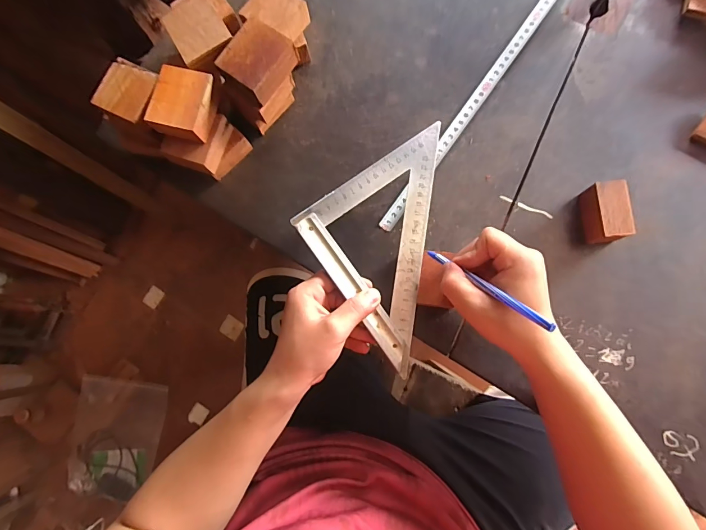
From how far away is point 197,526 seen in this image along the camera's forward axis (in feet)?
1.112

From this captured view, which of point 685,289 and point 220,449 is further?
point 685,289

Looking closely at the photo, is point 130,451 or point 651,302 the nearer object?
point 651,302

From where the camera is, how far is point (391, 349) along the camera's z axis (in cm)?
36.0

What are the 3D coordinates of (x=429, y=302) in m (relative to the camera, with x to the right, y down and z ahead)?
(0.077, 0.038, 0.376)

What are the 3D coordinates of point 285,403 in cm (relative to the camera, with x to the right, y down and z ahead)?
(-6.3, 12.8, 33.5)

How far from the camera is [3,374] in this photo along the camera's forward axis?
3.821 ft

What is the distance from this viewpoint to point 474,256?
12.93 inches

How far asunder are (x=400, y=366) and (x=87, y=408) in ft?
4.472

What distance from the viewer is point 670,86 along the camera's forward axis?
42.3 cm

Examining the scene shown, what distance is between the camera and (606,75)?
428 millimetres

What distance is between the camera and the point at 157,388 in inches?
49.69

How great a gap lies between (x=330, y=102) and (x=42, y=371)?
4.771ft

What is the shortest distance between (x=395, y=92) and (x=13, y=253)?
1.344m

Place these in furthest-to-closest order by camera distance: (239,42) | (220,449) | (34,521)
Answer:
(34,521)
(239,42)
(220,449)

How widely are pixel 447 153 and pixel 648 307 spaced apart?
26.1cm

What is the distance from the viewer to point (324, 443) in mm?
468

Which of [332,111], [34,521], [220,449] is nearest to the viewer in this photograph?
[220,449]

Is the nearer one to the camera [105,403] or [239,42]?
[239,42]

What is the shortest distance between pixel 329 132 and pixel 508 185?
0.213 metres

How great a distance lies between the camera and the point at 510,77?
434 millimetres

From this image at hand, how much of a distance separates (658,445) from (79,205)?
1543mm

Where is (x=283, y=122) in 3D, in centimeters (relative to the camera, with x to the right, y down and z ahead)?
(-8.4, -17.0, 44.9)
